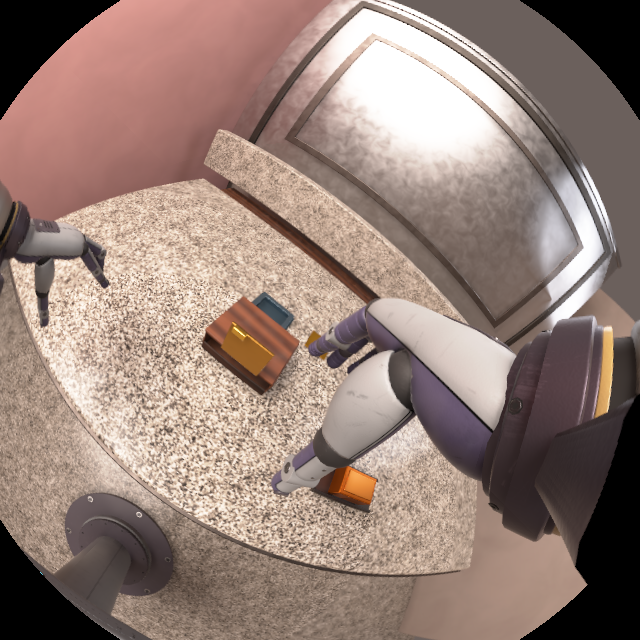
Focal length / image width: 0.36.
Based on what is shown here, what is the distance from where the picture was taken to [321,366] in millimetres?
645

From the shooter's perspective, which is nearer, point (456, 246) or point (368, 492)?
point (368, 492)

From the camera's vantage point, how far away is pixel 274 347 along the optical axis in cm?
49.5

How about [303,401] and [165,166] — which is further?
[165,166]

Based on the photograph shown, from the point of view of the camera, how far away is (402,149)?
0.835 metres

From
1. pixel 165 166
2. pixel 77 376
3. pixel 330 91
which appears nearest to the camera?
pixel 77 376

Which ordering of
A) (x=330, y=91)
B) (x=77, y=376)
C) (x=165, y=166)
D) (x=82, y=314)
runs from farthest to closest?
(x=165, y=166) > (x=330, y=91) > (x=82, y=314) > (x=77, y=376)

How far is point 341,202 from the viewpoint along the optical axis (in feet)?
3.243

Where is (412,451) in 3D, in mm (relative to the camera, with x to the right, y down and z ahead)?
(311, 442, 632)

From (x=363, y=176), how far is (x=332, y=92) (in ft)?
1.708

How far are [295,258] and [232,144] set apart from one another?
780 millimetres

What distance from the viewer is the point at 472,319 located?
1.179m

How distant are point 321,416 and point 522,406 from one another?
0.558 metres

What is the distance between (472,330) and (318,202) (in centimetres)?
106.5

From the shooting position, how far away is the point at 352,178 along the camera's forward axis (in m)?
0.984

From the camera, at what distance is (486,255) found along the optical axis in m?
0.960

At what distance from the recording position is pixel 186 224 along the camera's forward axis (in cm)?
65.9

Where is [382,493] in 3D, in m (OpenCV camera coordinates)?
(0.171, 0.474, 0.478)

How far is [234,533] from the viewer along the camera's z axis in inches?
10.38

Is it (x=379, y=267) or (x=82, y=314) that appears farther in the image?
(x=379, y=267)

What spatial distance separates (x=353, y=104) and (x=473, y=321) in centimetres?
140.1

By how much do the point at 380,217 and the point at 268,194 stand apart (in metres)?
0.590

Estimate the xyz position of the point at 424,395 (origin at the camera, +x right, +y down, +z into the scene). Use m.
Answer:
(0.032, 0.023, 0.062)
